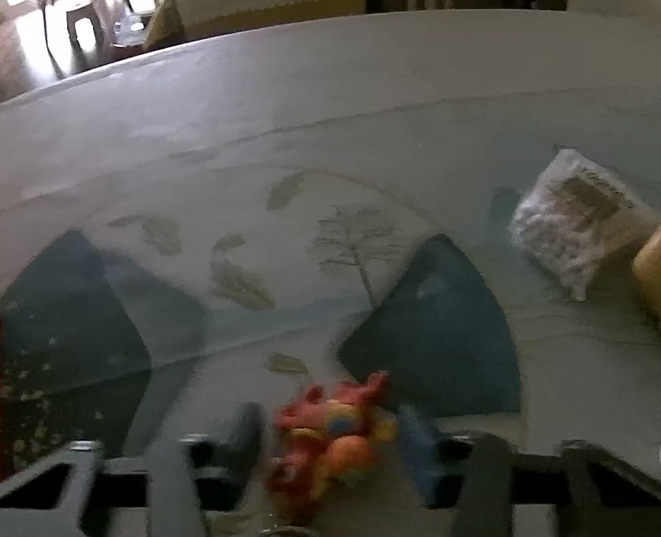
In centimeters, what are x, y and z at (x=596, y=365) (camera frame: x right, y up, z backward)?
(10.7, -3.8, -17.6)

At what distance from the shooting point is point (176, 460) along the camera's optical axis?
9.3 centimetres

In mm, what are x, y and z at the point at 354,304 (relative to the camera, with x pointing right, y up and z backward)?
(10, -14, -201)

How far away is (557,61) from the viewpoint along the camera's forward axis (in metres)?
0.364

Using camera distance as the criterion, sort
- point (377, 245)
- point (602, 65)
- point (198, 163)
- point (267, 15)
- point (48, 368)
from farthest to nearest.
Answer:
point (267, 15)
point (602, 65)
point (198, 163)
point (377, 245)
point (48, 368)

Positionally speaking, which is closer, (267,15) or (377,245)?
(377,245)

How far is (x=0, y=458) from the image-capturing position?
0.155m

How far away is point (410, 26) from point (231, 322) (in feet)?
1.093

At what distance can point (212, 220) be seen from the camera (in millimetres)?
238

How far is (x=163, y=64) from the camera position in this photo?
1.222ft

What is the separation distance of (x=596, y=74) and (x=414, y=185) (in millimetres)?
241

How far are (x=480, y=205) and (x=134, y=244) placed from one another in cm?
17.2

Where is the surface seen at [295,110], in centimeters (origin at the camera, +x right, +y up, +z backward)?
(-2.2, 10.0, -30.5)

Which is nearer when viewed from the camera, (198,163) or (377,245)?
(377,245)

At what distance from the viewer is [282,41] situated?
38.5 cm

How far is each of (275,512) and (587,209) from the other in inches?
7.02

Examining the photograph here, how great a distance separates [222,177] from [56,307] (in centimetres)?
11.1

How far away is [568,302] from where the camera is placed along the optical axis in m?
0.196

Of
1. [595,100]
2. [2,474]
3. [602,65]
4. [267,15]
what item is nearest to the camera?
[2,474]

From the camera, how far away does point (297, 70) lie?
0.345m

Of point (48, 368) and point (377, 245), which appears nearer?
point (48, 368)

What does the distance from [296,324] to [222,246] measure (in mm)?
58

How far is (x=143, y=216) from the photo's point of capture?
0.243m
